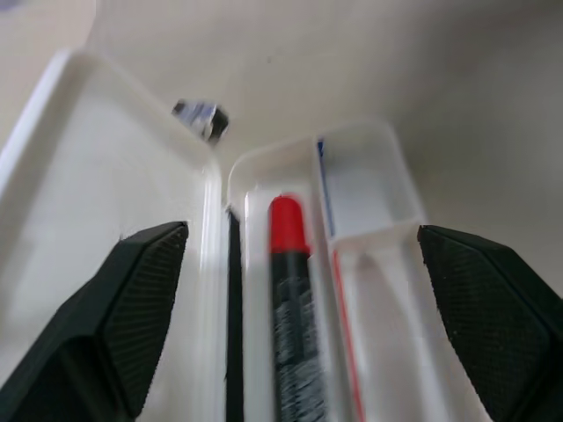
Could you estimate how far the surface at <428, 374> is from the camera? Reply in plain English.
Answer: From the viewpoint of this photo, the surface at <428, 374> is 12.0 centimetres away.
Which is nearer to us in this shot, the surface at <109, 111> or the surface at <252, 243>? Reply in plain English.
Answer: Checking the surface at <109, 111> against the surface at <252, 243>, the one with less depth is the surface at <109, 111>.
Checking: how far is the surface at <133, 275> from my camera right now? Reply in plain English.
Answer: Looking through the camera, the surface at <133, 275> is about 6.6 centimetres away.
What is the depth value of the surface at <320, 317>? Reply in plain English.
Answer: The distance from the camera to the surface at <320, 317> is 14.4 centimetres.
